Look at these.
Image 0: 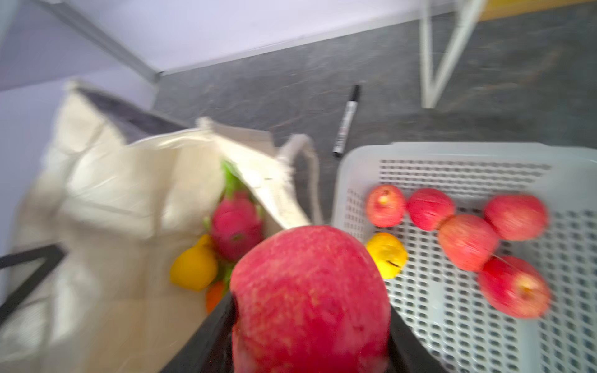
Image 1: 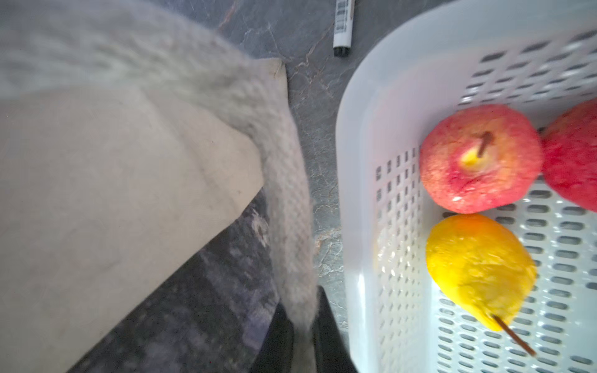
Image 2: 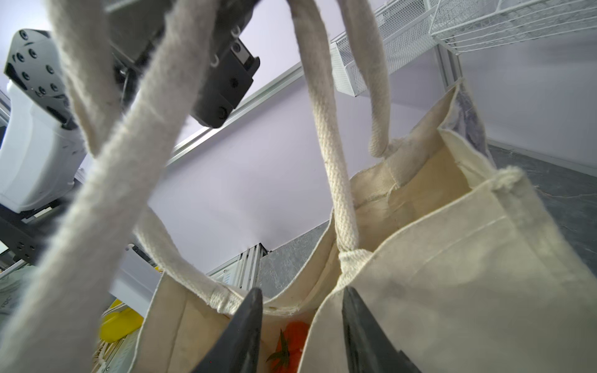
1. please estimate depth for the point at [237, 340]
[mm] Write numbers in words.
sixty-four millimetres
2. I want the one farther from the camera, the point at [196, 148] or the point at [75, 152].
the point at [196, 148]
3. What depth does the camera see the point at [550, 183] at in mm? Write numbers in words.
three hundred seventy-five millimetres
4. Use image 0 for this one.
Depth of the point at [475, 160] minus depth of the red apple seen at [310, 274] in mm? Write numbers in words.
one hundred fifty-nine millimetres
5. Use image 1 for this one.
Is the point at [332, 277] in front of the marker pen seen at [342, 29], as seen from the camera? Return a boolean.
false
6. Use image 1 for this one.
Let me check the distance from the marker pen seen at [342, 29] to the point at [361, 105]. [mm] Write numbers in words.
one hundred seventeen millimetres
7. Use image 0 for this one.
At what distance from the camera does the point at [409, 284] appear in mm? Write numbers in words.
three hundred millimetres
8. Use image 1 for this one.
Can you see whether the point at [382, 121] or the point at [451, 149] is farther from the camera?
the point at [451, 149]
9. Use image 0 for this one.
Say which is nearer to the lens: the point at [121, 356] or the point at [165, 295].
the point at [121, 356]
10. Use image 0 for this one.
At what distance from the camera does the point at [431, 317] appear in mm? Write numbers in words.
two hundred eighty-four millimetres
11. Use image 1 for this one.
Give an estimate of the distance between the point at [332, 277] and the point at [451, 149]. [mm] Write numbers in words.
one hundred eighty-four millimetres
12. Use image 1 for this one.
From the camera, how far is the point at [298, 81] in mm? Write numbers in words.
two hundred seven millimetres
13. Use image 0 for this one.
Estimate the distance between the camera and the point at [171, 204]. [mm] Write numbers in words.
three hundred forty-five millimetres
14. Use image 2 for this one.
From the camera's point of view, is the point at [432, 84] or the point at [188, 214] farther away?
the point at [188, 214]
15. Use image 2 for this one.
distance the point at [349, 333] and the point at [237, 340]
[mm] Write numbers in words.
forty-four millimetres
